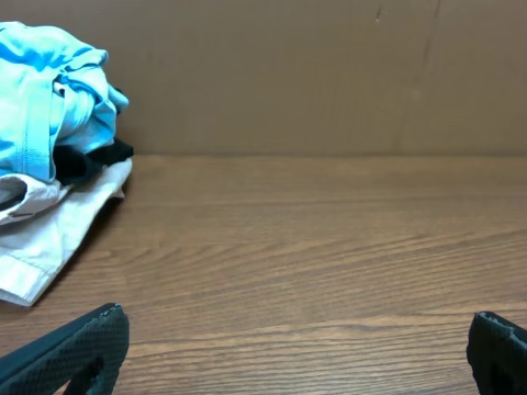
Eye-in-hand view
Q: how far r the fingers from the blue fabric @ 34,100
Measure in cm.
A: about 33.3 cm
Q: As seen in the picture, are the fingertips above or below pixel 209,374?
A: above
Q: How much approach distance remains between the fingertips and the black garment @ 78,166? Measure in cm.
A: about 24.3 cm
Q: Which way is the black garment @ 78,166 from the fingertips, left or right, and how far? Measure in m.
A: left by 0.210 m
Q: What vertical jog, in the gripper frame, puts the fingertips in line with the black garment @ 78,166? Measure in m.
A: down by 0.048 m
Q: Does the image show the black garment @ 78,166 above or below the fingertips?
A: above
